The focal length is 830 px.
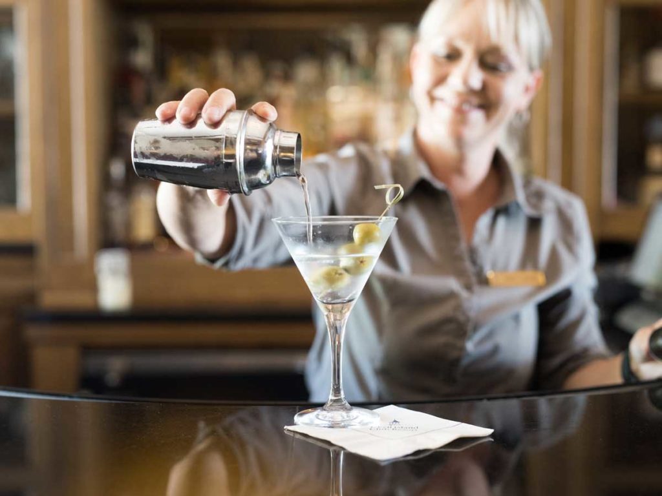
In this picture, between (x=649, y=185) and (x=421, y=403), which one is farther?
(x=649, y=185)

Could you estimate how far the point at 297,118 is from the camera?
3072mm

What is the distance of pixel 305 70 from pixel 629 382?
2.10 meters

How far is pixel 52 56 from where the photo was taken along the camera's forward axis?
2744 millimetres

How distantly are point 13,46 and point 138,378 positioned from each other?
121 cm

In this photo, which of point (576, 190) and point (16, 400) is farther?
point (576, 190)

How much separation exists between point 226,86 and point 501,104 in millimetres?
1747

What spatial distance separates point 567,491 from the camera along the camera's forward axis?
0.72 meters

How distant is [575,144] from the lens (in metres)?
2.78

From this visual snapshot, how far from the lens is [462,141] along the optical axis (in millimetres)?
1546

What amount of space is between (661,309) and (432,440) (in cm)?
155

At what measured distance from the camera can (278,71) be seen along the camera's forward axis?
10.1 feet

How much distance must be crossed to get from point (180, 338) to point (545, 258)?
4.90ft

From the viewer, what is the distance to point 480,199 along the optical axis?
1.63 meters

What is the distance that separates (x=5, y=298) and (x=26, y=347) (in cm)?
20

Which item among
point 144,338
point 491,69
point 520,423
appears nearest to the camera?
point 520,423

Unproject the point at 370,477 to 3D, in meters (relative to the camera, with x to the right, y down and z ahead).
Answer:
(0.04, 0.21, 0.75)

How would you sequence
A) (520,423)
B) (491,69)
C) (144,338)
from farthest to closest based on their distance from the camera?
1. (144,338)
2. (491,69)
3. (520,423)

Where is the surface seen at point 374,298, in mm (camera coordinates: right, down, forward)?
(79, 91, 1513)

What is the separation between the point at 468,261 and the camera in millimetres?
1510

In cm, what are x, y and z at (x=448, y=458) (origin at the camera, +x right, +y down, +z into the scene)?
(11, 20, 80)

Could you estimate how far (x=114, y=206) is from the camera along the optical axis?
2.94 m
